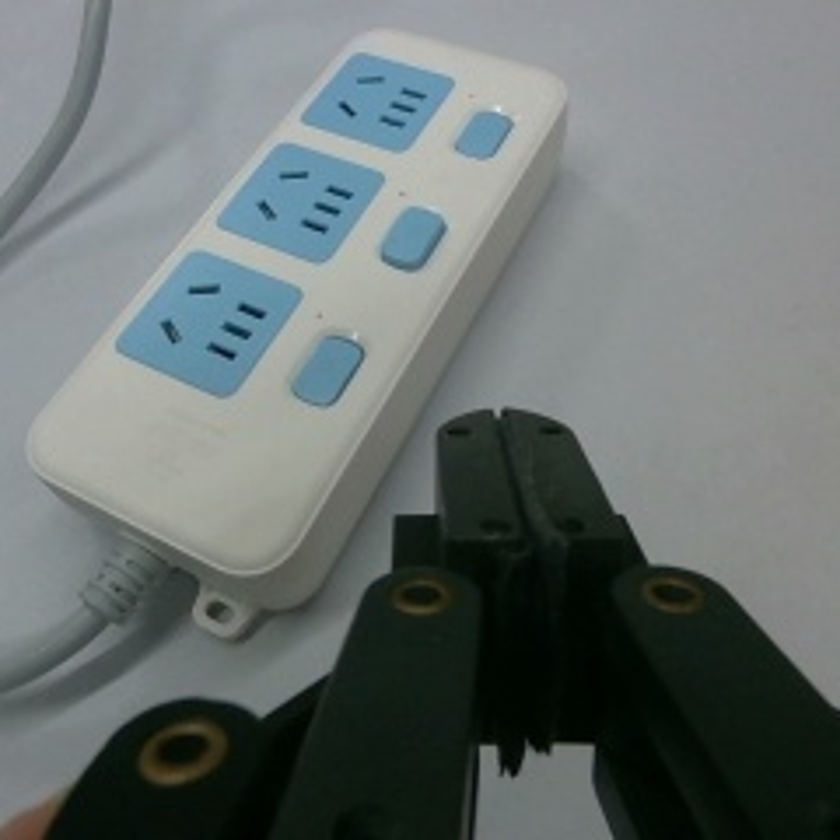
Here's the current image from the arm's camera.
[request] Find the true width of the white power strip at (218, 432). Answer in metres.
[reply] Somewhere near 0.074 metres.
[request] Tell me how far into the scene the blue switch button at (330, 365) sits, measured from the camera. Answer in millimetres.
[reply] Around 173 millimetres.
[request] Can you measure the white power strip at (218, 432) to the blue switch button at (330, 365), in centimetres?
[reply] Roughly 2.9 centimetres in a straight line.
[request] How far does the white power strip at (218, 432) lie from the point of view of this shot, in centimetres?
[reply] 16.6 centimetres, roughly.
